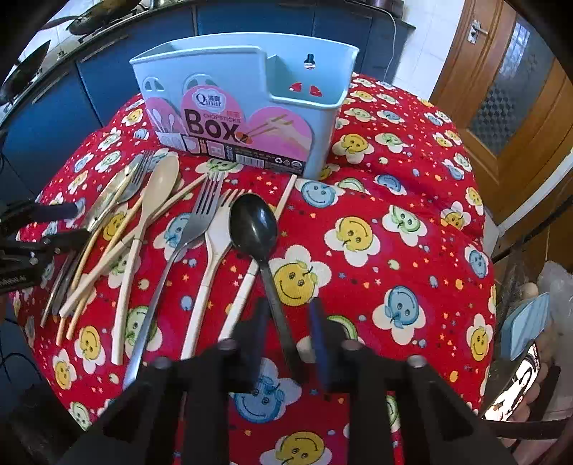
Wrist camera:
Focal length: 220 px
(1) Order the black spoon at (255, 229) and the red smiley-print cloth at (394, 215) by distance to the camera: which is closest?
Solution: The black spoon sits closer.
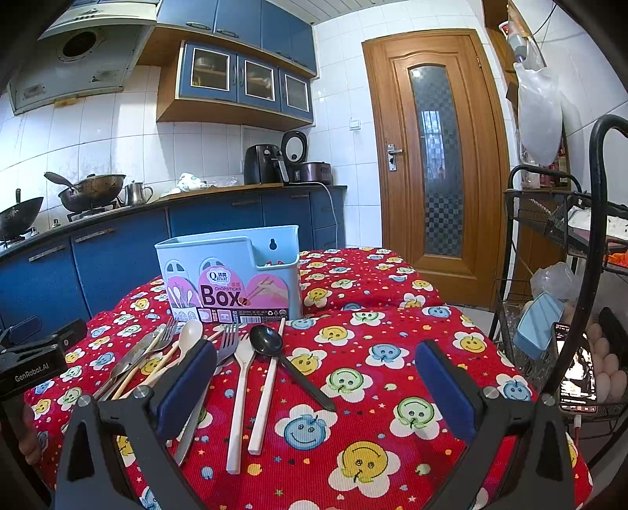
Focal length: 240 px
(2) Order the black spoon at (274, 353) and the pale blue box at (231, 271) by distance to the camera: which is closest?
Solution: The black spoon sits closer.
